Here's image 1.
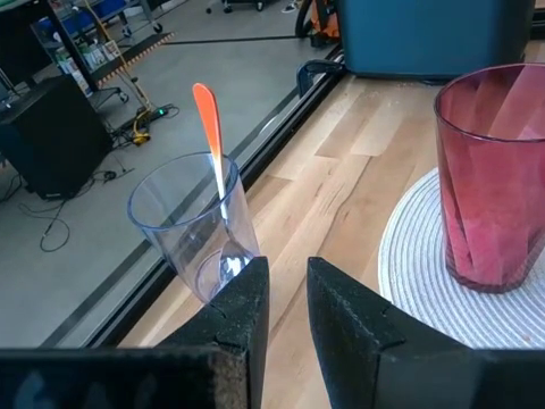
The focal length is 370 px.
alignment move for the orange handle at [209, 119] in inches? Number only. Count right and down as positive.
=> [-1.7, -0.9]
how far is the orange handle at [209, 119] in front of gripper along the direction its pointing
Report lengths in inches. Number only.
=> 7.0
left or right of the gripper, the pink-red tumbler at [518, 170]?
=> right
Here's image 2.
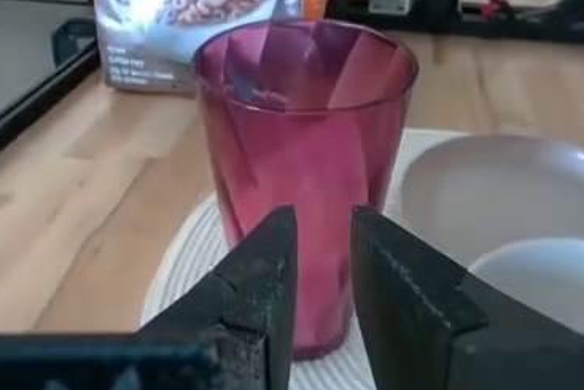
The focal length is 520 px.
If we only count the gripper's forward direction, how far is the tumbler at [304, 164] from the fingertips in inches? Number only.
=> 2.9
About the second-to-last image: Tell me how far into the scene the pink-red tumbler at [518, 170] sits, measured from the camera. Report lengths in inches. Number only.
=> 7.8
